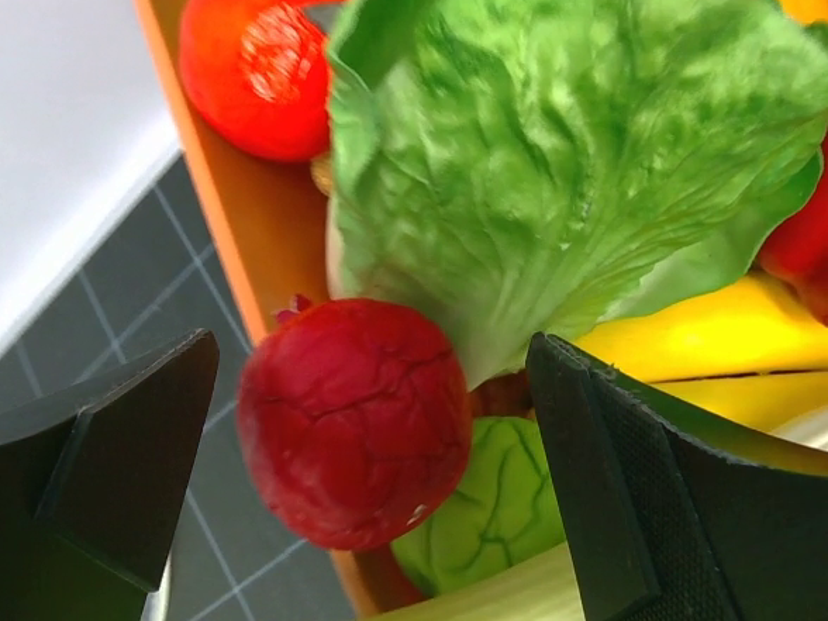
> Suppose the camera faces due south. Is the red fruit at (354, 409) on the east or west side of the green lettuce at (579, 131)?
East
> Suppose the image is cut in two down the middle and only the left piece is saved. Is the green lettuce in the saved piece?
No
